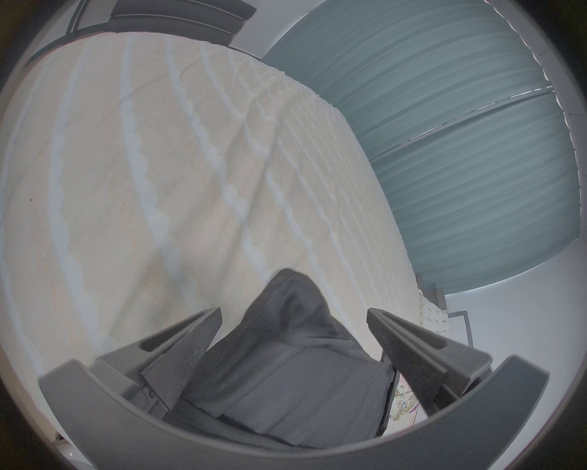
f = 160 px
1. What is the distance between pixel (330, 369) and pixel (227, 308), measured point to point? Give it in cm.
Around 17.5 cm.
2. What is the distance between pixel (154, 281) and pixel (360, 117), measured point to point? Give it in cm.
Around 168.7 cm.
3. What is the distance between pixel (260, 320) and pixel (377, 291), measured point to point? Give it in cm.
Around 37.0 cm.
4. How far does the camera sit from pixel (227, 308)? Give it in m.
Around 0.125 m.
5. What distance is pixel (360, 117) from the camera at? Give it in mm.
Around 1166 mm.
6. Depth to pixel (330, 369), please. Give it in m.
Around 0.179 m.
